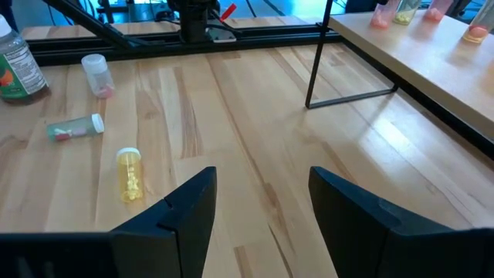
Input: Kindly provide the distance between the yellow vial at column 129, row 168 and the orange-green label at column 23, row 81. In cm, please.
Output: Approximately 22.0 centimetres.
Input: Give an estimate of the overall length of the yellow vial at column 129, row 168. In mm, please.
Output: Estimated 63 millimetres.
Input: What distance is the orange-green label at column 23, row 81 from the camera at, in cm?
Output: I'd estimate 35.4 centimetres.
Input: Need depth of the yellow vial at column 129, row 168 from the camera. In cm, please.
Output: 29.8 centimetres from the camera.
